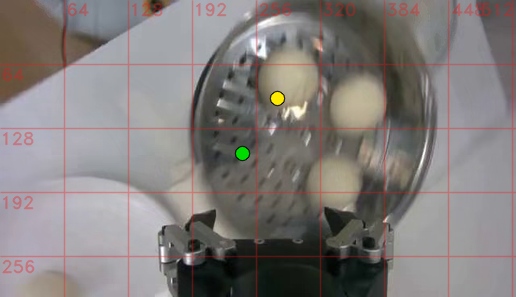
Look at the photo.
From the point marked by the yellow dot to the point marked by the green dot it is 8 centimeters.
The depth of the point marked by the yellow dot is 32 centimeters.
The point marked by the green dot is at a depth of 34 centimeters.
